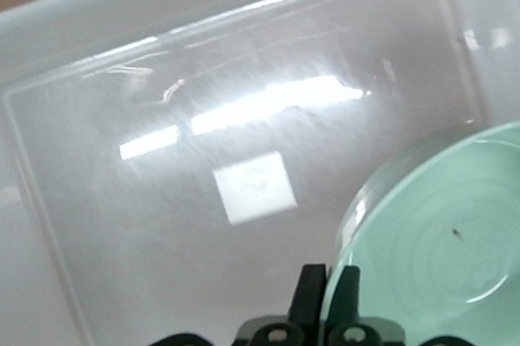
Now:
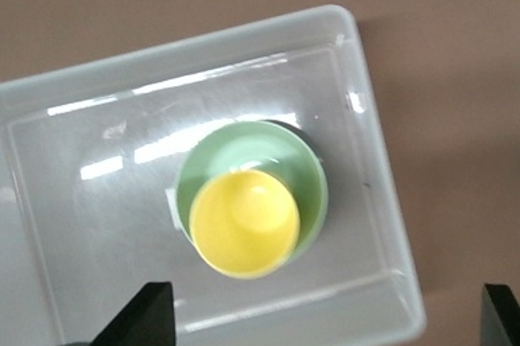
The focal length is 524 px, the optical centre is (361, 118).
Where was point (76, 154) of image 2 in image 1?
[93, 130]
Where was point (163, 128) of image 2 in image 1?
[204, 88]
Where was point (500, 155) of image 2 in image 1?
out of view
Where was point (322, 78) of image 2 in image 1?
[420, 3]
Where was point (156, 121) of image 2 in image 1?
[194, 79]
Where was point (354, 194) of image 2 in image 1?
hidden
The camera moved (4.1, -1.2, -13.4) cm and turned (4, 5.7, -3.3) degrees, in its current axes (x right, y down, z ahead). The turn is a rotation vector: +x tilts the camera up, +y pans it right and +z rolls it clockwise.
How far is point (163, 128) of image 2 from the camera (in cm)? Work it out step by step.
Match in image 1: (204, 88)
Lens distortion: small
Without the rotation = (204, 88) rotated by (-4, -5.7, 3.3) degrees = (147, 113)
Parallax in x = 147 - 163 = -16 px
Pixels from centre = 147 - 361 = -214 px
Depth = (focal length * move right - pixels from centre * move ahead) / parallax = (524 * 4.1 - (-214) * (-13.4)) / (-16) = (2148.4 - 2867.6) / (-16) = -719.2 / (-16) = 45.0 cm
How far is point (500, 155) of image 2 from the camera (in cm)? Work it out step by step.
Match in image 1: out of view, so can't triangulate
Depth by eye: about 46.9 cm
